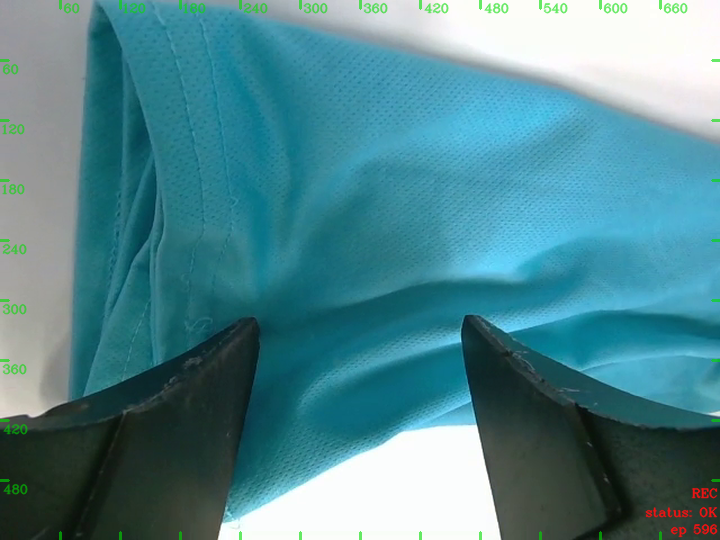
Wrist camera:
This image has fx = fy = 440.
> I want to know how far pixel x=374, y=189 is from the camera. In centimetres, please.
Estimated at 15.3 cm.
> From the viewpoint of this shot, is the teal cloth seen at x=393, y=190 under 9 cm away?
No.
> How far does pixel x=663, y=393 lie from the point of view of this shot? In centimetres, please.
Pixel x=663, y=393 sits about 31.6 cm away.
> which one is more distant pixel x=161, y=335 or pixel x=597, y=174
Pixel x=597, y=174 lies farther out.
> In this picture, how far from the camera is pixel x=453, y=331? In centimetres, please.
Maybe 18.8 cm.
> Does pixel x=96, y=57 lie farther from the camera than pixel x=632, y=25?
No.
